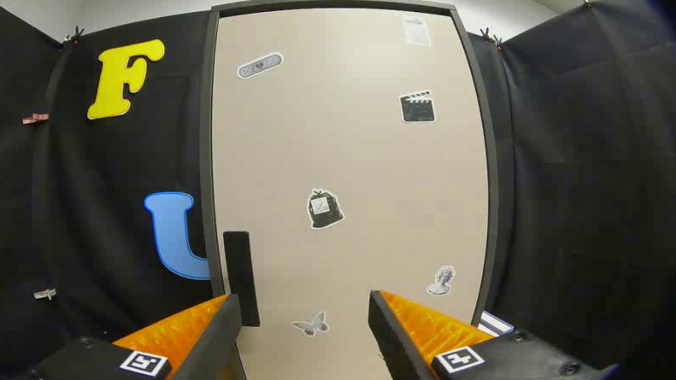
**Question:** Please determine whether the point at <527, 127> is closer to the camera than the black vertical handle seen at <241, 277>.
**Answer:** no

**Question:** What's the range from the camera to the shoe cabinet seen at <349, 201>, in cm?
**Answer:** about 30.5 centimetres

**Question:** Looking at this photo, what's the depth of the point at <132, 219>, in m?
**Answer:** about 0.582 metres

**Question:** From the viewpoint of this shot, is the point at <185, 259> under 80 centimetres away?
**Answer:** yes

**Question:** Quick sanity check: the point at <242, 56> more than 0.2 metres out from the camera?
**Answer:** yes

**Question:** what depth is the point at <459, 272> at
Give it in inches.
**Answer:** about 12.5 inches

